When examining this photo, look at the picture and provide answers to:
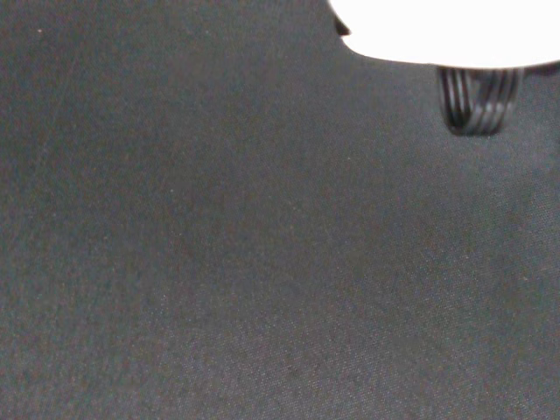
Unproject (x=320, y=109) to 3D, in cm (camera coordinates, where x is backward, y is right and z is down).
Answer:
(-19.6, 1.4, -3.7)

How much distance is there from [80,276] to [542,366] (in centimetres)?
16.7

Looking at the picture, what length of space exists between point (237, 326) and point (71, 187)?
0.08m

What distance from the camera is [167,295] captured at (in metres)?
0.19

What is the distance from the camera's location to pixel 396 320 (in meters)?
0.19

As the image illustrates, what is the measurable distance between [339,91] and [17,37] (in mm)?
116

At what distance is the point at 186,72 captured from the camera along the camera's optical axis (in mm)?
194

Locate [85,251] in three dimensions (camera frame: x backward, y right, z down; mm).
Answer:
(-187, -68, 14)

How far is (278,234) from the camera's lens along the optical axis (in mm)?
192

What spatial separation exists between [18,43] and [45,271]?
81mm

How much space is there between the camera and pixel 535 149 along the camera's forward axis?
0.20m

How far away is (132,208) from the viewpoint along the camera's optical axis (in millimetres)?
189

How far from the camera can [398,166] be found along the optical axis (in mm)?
197

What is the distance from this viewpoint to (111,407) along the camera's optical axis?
18.3 centimetres

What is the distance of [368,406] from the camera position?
7.45 inches

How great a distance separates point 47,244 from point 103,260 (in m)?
0.02

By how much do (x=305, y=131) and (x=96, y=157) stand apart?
0.246 feet

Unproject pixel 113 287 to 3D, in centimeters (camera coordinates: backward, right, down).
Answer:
(-18.6, -5.9, 2.7)
